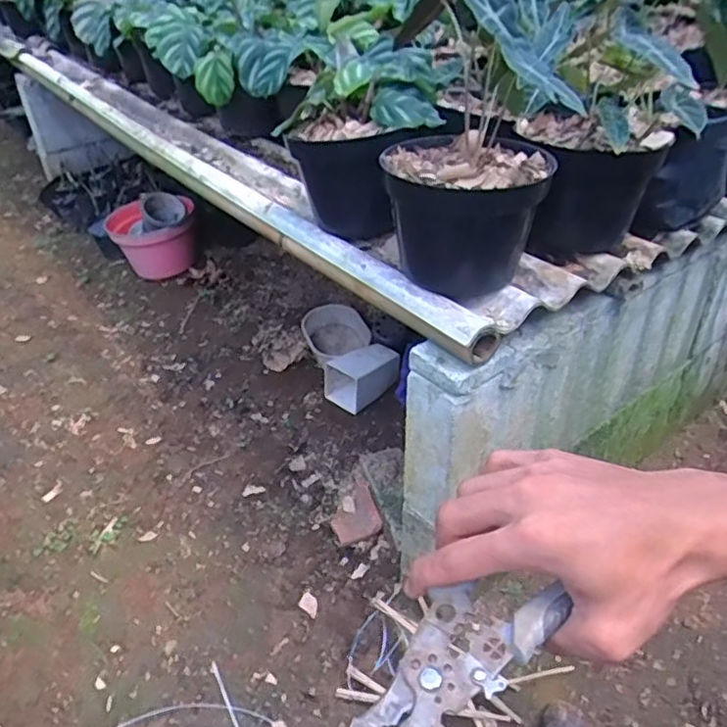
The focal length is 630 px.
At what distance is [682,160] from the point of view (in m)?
0.754

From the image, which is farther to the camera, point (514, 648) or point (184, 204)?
point (184, 204)

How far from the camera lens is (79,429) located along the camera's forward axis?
119.7cm

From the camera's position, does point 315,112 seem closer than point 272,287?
Yes

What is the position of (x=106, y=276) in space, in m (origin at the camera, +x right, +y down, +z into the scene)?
(-0.695, -0.234, 1.690)

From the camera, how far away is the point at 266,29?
1.133m

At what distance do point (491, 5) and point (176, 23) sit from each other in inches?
37.91

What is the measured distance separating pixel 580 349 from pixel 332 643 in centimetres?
51.0

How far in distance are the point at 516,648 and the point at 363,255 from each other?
20.23 inches

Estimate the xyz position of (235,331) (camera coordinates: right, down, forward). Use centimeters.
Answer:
(-29.7, -7.4, 145.3)

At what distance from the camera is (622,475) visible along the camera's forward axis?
1.121ft

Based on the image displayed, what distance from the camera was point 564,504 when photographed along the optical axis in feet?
1.061

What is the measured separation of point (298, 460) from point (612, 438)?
524mm

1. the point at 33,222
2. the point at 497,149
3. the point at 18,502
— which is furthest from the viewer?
the point at 33,222

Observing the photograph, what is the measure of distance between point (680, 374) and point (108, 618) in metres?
0.933

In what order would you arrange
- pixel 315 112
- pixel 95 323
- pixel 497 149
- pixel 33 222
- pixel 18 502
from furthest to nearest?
pixel 33 222 → pixel 95 323 → pixel 18 502 → pixel 315 112 → pixel 497 149

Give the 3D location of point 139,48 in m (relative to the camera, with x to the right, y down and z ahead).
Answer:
(-0.505, -0.711, 1.412)

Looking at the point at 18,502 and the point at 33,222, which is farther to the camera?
the point at 33,222

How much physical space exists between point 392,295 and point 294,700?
523 mm

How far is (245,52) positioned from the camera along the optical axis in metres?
1.071

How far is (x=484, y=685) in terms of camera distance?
30.6 centimetres

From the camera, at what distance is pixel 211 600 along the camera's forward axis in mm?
896

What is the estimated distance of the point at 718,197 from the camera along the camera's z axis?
807 mm
